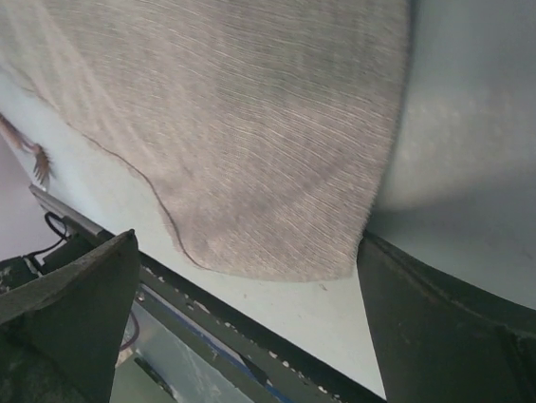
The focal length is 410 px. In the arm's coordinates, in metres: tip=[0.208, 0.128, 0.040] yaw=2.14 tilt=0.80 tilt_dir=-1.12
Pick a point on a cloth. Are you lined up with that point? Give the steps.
Cloth: pixel (219, 67)
Spot straight below the gripper: (299, 196)
Error right in the picture ~ -0.046 m
Error up in the picture ~ 0.037 m
Picture right, in the arm's axes = (cos(yaw), sin(yaw)) = (cos(2.14), sin(2.14)) = (-0.539, 0.842)
Picture up, in the arm's axes = (-sin(yaw), cos(yaw)) = (-0.842, -0.539)
Move = error right * picture right + error up * picture up = -0.046 * (-0.539, 0.842) + 0.037 * (-0.842, -0.539) = (-0.006, -0.059) m
New position = tip + move = (0.208, 0.128) + (-0.006, -0.059) = (0.202, 0.069) m
Distance to move = sqrt((-0.006)**2 + (-0.059)**2) = 0.059 m
Lined up (within 0.02 m)? 0.059 >= 0.02, so no
